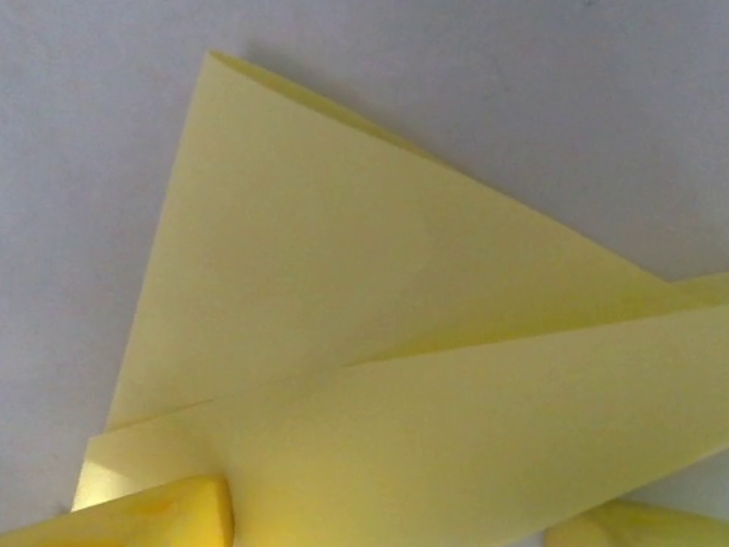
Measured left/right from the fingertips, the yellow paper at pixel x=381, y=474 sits 0.3 centimeters to the left.
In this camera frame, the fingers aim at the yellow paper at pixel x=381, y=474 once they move up.
